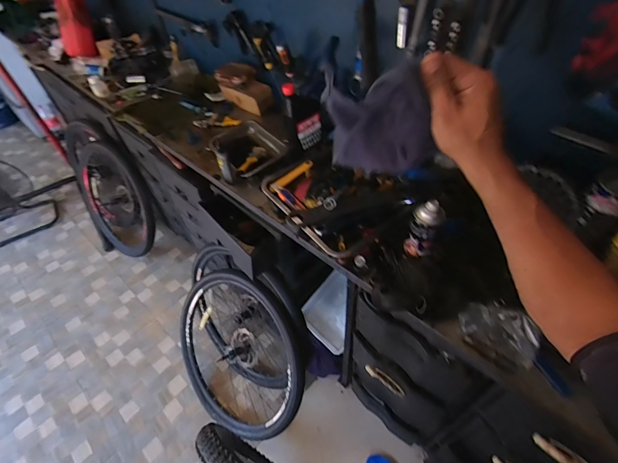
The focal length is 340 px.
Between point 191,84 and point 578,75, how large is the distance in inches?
54.04

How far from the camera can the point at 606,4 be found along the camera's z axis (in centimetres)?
51.3

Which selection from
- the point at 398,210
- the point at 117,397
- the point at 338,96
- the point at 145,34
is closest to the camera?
the point at 338,96

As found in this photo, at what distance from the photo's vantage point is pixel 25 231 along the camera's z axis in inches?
87.67

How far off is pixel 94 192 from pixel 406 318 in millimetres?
1976

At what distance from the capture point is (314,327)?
4.972ft

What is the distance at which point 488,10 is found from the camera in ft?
2.123

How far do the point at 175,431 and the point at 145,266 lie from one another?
0.898 metres

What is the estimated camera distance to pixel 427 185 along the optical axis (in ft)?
2.649

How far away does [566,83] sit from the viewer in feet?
2.060

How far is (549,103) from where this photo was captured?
0.668m

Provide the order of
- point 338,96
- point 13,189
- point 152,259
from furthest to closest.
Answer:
point 13,189 → point 152,259 → point 338,96

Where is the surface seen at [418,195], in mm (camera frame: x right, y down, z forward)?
(266, -88, 819)

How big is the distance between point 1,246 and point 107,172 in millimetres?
852

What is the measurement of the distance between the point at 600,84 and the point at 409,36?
38.0 cm

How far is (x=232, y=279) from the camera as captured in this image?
1267 millimetres

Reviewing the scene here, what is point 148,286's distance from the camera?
1.848 m

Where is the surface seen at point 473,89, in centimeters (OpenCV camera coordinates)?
(16.0, -13.8, 32.8)

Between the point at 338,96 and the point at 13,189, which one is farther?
the point at 13,189

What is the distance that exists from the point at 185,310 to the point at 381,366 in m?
0.887

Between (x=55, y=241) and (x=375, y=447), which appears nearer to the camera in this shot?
(x=375, y=447)

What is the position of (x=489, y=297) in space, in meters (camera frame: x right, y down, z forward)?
(0.381, 0.140, 0.713)
